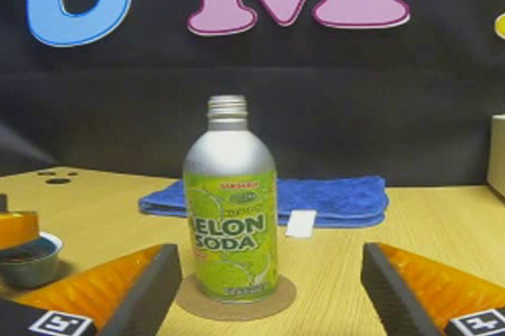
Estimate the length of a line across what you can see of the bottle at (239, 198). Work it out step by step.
Physical size ≈ 6.5 cm
Edge pixels: (185, 200), (277, 197)
Size in pixels = √((277 − 185)² + (200 − 197)²) = 92 px
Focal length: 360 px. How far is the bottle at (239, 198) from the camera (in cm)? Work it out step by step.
Distance = focal length × physical size ÷ size in pixels = 360 × 6.5 ÷ 92 = 25.4 cm
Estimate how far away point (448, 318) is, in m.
0.09
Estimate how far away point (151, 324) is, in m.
0.10
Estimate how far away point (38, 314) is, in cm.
7.2
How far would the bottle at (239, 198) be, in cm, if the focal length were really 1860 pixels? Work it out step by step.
Distance = focal length × physical size ÷ size in pixels = 1860 × 6.5 ÷ 92 = 131.4 cm
